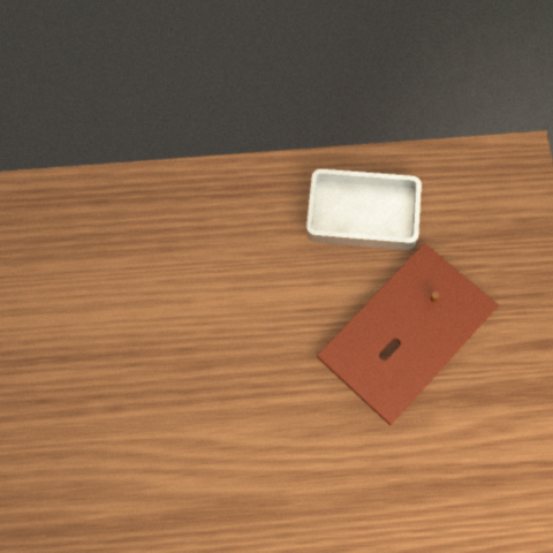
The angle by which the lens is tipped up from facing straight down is 18 deg.
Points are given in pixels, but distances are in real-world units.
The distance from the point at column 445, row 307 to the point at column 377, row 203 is 125 mm.
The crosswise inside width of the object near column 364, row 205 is 61 mm.
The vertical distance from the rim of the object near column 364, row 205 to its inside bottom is 17 mm.
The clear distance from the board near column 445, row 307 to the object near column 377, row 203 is 6 mm.
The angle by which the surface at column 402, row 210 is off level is 0 deg.
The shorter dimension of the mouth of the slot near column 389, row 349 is 9 mm.
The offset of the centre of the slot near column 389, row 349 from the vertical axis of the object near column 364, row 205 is 142 mm.
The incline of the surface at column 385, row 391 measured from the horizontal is 0 deg.
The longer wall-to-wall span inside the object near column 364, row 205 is 99 mm.
